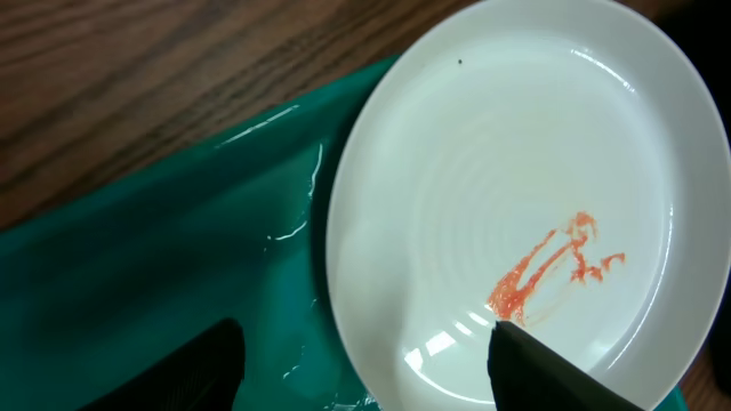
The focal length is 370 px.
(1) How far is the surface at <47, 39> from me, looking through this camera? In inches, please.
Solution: Around 4.5 in
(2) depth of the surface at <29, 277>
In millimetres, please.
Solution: Around 110 mm
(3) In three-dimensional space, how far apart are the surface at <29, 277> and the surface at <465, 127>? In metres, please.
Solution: Around 0.158 m
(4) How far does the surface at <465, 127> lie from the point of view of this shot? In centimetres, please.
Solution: Around 15.4 cm
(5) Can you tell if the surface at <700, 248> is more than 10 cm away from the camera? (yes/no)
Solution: Yes
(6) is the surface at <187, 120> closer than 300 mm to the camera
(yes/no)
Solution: Yes
